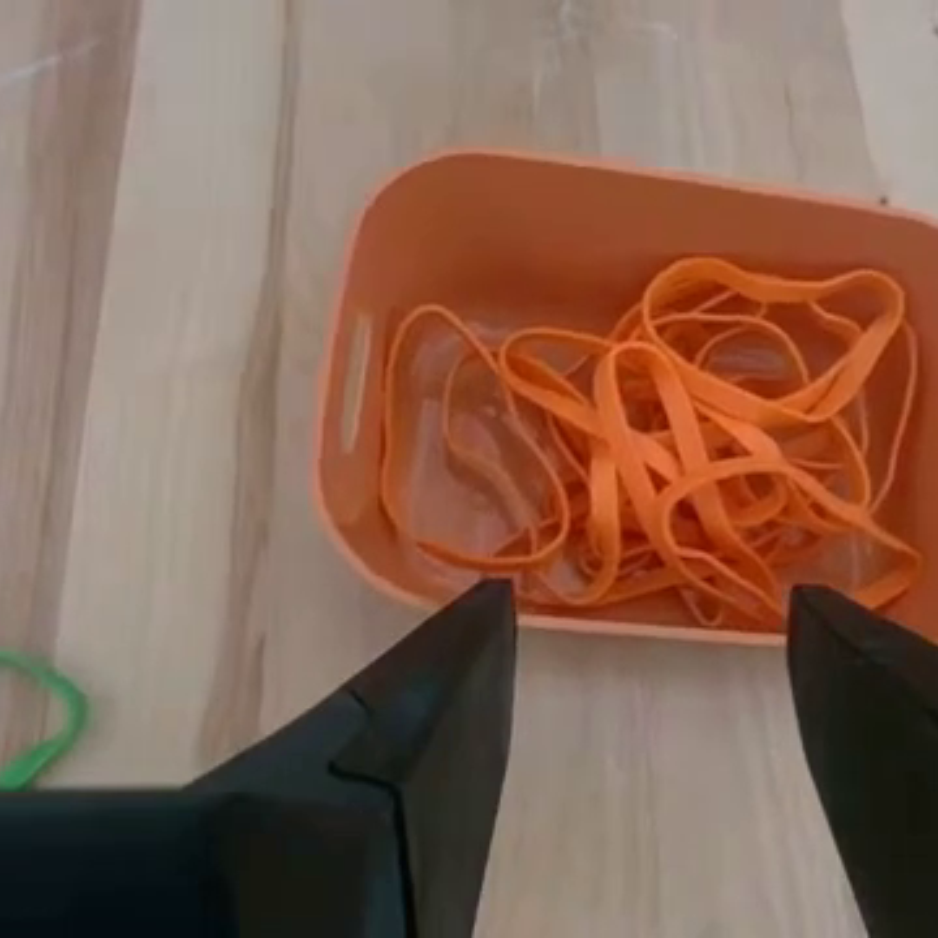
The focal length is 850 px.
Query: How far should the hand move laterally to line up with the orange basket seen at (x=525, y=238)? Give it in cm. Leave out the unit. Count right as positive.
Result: -2.3
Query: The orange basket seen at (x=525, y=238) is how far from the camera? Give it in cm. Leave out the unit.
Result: 21.0
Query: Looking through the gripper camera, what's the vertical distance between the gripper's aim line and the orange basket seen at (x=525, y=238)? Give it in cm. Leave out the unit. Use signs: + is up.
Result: 3.7
